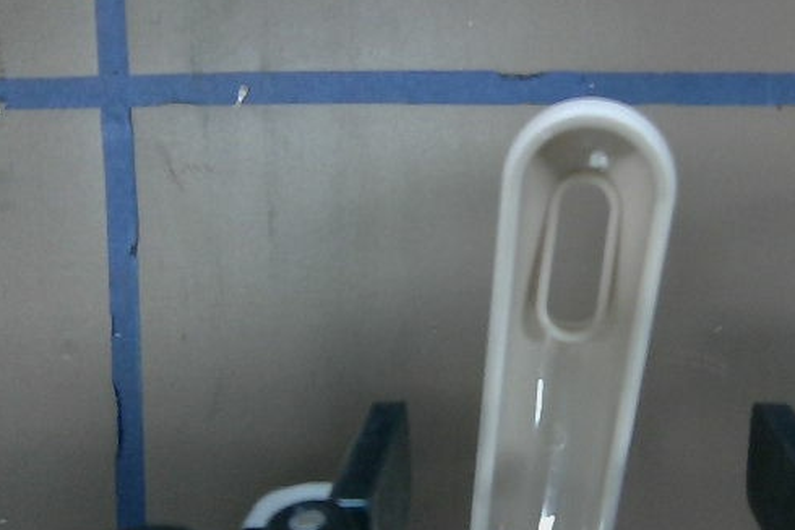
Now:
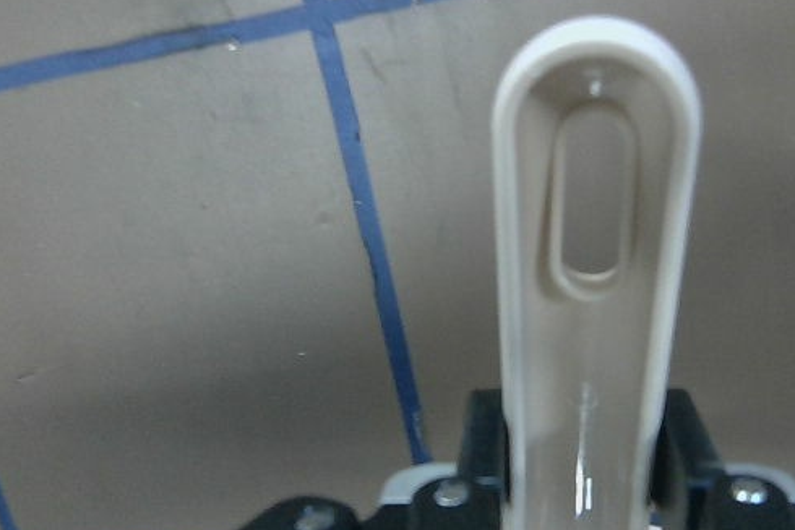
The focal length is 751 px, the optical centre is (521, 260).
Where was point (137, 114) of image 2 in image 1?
out of view
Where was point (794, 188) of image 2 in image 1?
[672, 416]
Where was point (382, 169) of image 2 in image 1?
[157, 298]
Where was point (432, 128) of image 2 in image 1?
[232, 259]
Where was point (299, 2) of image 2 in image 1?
[93, 72]
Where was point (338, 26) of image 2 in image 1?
[136, 111]
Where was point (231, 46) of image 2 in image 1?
out of view
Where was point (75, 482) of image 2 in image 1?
out of view
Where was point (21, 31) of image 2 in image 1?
out of view
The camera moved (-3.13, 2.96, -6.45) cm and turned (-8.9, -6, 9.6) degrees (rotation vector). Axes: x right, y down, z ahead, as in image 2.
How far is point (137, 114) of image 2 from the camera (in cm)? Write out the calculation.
In image 1: out of view, so can't triangulate
Estimated depth ~ 33.0 cm
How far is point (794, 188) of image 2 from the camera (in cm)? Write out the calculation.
In image 1: (672, 416)
Lens distortion: small
Without the rotation = (672, 416) rotated by (8.9, 6, -9.6) degrees = (767, 266)
Shift in y = 266 - 188 = 78 px
Pixels from centre = 266 - 260 = 6 px
Depth = (focal length * move down - pixels from centre * move ahead) / shift = (751 * 2.96 - 6 * (-6.45)) / 78 = (2222.96 - (-38.7)) / 78 = 2261.66 / 78 = 29.0 cm
